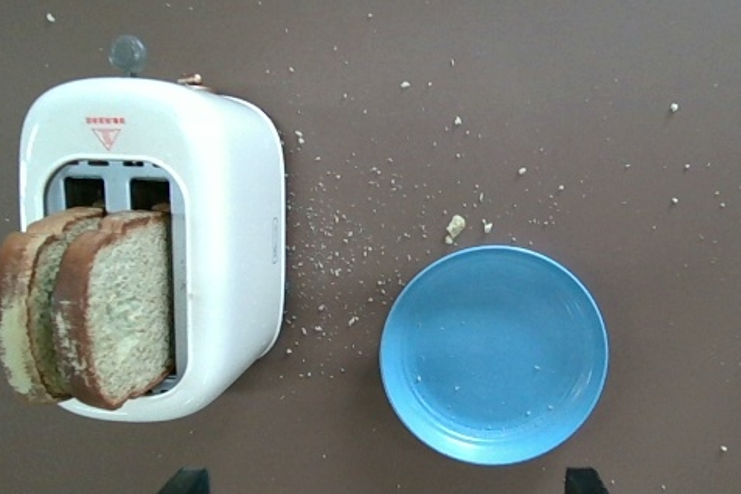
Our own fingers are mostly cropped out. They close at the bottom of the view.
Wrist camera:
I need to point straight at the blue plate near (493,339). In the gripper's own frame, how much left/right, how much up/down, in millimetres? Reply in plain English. Aligning the claw with the blue plate near (493,339) in the gripper frame takes 68 mm right and 47 mm down.
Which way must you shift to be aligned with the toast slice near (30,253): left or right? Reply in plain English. From the hand's current position, the toast slice near (30,253) is to the left.
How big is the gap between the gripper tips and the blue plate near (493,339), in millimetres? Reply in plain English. The separation between the fingertips and the blue plate near (493,339) measures 380 mm.
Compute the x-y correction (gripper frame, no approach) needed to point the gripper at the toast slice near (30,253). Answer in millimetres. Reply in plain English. In the tool frame, pointing the fingers straight at the toast slice near (30,253) calls for a shift of 196 mm left and 49 mm up.
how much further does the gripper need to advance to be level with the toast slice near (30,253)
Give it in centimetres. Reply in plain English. The axial distance from the jaws to the toast slice near (30,253) is 15.0 cm.
